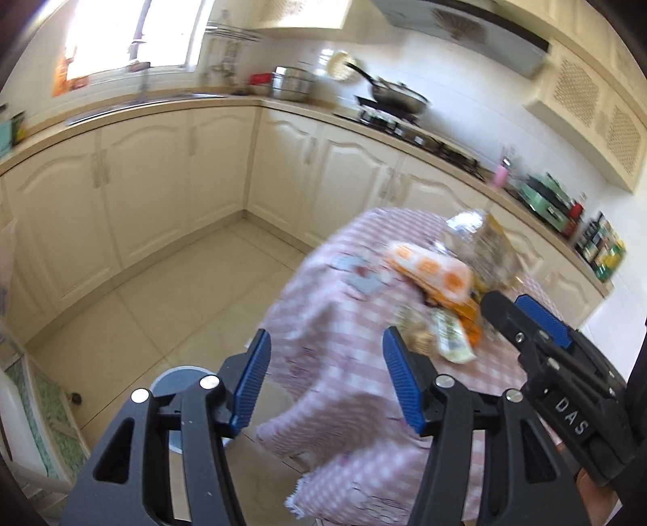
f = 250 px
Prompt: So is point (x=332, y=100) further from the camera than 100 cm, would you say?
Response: yes

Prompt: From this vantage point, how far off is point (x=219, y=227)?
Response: about 54.7 in

